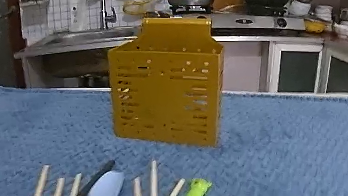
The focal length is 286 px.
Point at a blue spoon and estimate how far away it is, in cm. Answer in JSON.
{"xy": [108, 187], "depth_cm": 29.4}
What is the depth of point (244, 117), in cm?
48.6
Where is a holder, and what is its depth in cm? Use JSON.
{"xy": [166, 98], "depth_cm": 37.3}
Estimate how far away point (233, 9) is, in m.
1.623
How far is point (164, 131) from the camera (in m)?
0.393
